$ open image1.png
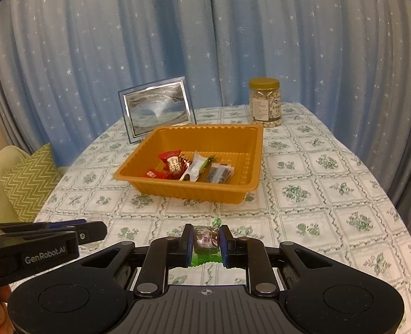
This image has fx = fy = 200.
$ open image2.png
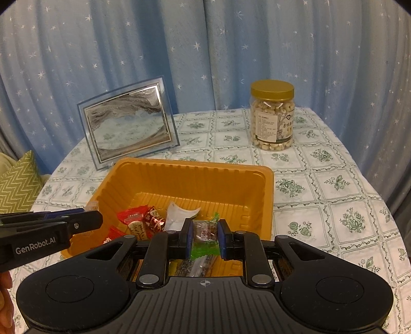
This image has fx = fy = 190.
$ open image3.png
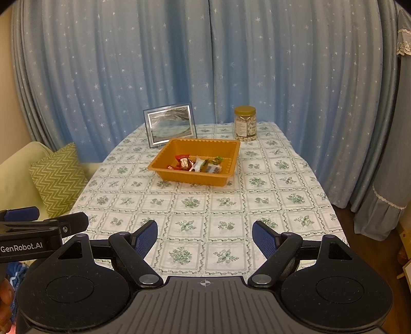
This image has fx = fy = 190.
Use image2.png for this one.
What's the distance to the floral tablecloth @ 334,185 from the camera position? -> around 0.303 m
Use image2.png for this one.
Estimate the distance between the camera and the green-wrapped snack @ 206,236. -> around 0.122 m
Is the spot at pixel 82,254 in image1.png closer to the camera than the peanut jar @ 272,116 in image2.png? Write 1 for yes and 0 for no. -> 1
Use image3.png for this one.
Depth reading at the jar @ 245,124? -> around 0.777 m
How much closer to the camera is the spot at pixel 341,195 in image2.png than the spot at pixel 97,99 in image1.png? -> 0.572 m
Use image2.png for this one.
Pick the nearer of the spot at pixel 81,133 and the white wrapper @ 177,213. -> the white wrapper @ 177,213
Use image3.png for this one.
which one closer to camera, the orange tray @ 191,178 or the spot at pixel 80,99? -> the orange tray @ 191,178
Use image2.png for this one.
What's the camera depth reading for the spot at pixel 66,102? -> around 0.624 m
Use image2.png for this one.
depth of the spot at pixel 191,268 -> around 0.221 m
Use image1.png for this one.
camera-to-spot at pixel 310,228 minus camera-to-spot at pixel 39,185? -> around -0.488 m
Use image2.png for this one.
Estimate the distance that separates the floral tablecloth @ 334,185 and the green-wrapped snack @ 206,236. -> around 0.303 m
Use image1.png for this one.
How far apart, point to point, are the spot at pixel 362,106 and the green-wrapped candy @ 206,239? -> around 0.961 m
